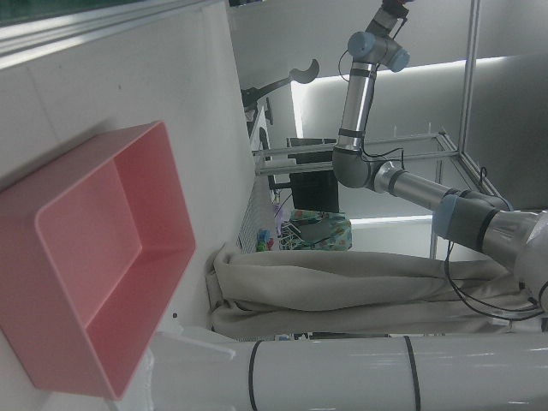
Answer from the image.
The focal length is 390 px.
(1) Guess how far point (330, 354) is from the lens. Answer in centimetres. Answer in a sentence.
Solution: The camera is separated from point (330, 354) by 65.2cm.
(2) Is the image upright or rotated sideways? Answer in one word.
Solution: Sideways
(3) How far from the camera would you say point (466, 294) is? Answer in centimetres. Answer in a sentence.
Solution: Along the camera's viewing axis, point (466, 294) is 99.8cm out.
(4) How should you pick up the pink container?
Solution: Grip one of its thin side walls at the rim and lift it steadily, keeping it level.
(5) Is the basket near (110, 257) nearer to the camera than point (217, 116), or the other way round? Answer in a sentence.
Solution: From the camera's viewpoint, the closer of point (217, 116) and the basket near (110, 257) is the basket near (110, 257).
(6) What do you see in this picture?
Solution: A sideways view shows an empty pink box on a white surface, with a silver and grey robot arm, a metal frame and a beige curtain beyond it.
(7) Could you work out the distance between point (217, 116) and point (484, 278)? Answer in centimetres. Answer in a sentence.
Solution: The estimated distance from point (484, 278) to point (217, 116) is 91.6cm.
